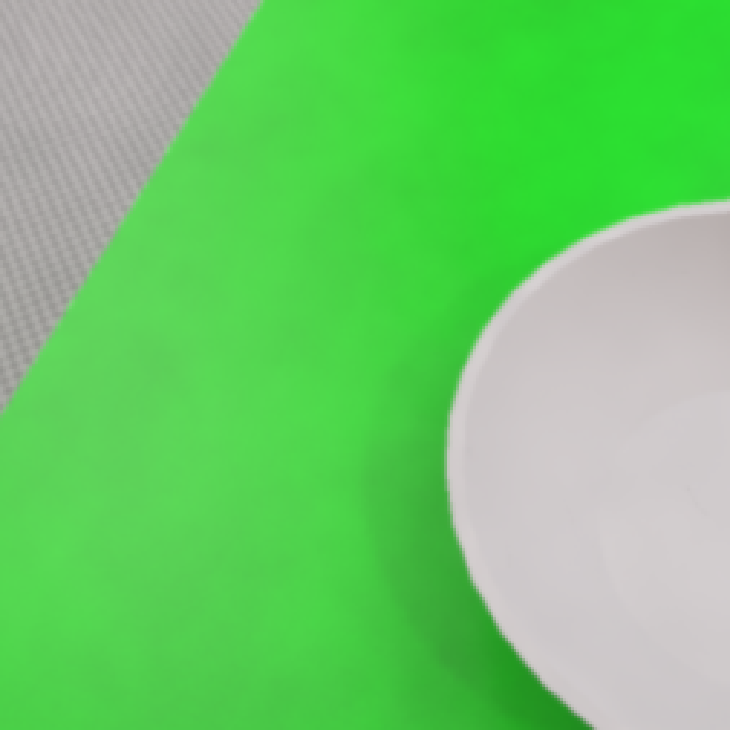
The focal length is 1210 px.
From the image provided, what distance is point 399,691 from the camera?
0.24 meters

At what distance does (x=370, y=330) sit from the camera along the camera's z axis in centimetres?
29.5

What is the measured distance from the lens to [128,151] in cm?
129.3

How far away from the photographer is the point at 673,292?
268mm

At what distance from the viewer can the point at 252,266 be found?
12.25 inches

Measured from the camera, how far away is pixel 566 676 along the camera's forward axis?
0.21 metres

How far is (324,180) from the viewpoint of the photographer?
32.7 centimetres

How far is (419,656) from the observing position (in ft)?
0.81
